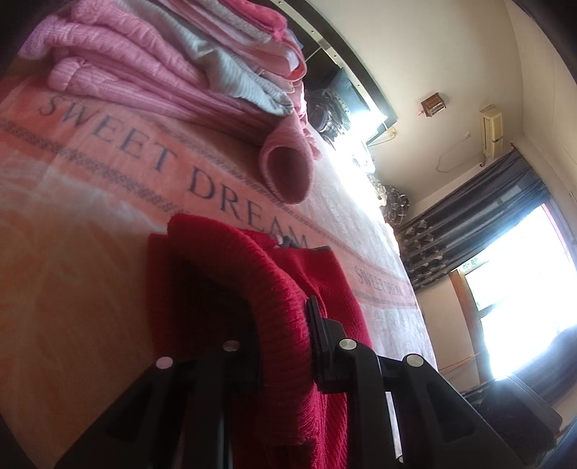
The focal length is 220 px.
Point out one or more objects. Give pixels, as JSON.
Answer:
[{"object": "bed", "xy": [90, 235]}]

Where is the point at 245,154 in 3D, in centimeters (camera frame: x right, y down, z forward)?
(-6.9, -14.6, 33.2)

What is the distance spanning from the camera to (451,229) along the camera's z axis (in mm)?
2248

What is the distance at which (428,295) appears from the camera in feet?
7.52

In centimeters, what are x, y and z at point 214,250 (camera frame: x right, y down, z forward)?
(-3.7, 0.2, 10.8)

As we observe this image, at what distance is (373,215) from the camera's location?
997 millimetres

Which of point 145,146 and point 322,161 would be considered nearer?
point 145,146

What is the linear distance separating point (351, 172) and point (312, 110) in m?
0.41

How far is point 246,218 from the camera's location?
0.26 m

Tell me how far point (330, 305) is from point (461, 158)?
121.00 inches

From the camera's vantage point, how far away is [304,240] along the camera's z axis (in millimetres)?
345

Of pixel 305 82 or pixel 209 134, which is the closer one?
pixel 209 134

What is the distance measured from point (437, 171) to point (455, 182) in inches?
17.71

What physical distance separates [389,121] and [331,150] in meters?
1.07

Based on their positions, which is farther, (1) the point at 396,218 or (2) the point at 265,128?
(1) the point at 396,218

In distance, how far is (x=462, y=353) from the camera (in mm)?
1718

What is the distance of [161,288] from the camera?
13.4 cm

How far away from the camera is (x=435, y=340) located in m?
2.04
